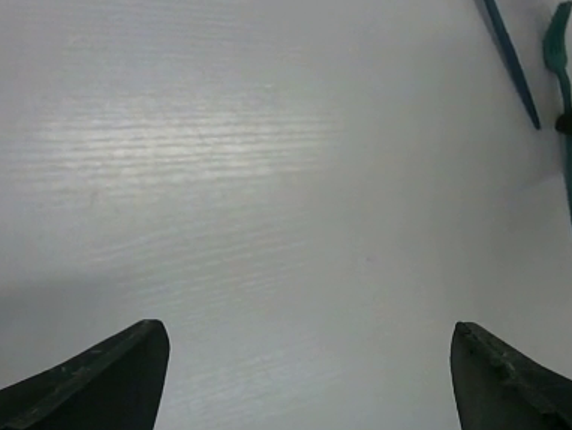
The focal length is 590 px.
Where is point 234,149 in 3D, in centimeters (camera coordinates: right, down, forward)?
(-2.7, -3.4, 30.9)

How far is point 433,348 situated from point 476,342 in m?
0.280

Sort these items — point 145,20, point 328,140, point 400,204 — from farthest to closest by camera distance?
point 400,204, point 328,140, point 145,20

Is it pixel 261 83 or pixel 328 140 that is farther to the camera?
pixel 328 140

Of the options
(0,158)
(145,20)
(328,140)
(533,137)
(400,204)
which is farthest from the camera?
(533,137)

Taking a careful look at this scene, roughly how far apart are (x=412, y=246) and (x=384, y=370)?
8.3cm

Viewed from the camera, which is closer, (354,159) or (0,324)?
(0,324)

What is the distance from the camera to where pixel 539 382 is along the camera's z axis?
0.093m

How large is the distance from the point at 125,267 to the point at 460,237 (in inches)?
8.78

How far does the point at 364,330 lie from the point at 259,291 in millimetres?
78

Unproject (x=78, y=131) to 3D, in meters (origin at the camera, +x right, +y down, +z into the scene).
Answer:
(-0.094, -0.038, 0.272)

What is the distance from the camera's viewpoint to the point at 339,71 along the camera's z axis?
0.337m

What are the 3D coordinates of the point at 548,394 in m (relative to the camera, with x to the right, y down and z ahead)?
(0.042, 0.028, 0.087)

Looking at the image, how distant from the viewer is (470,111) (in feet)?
1.271

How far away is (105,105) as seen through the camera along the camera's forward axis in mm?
278

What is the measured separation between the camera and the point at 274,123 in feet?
1.047

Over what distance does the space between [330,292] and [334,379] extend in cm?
5.5

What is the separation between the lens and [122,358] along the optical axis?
119 millimetres

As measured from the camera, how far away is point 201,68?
29.9 cm

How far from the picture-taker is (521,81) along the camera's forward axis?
404 mm

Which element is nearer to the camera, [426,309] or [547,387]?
[547,387]

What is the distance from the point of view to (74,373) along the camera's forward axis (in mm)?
104

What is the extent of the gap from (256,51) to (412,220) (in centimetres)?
14.2
